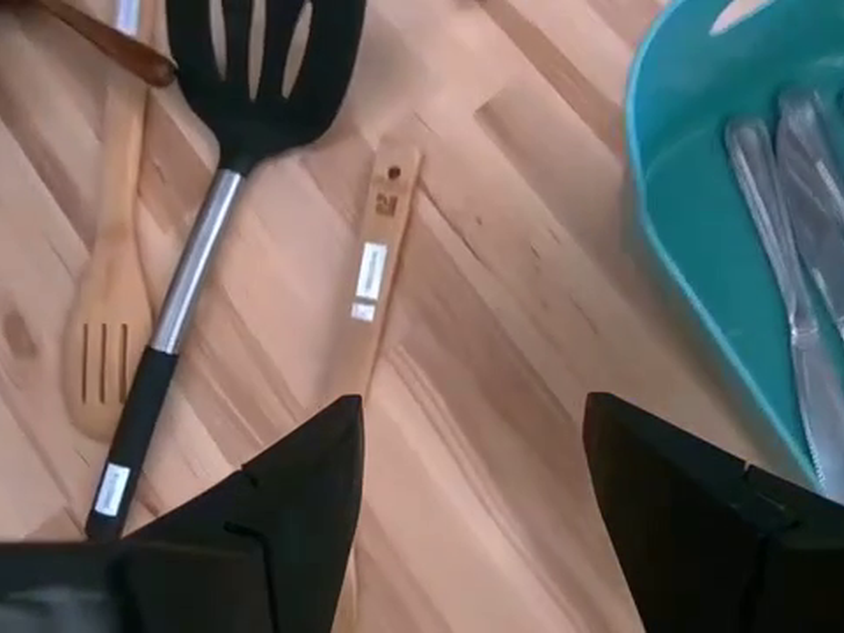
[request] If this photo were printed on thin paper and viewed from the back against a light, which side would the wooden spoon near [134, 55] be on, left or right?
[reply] right
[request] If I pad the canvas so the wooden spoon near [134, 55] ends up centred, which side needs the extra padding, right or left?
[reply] left
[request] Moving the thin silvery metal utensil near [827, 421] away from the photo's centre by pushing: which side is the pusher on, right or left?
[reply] left
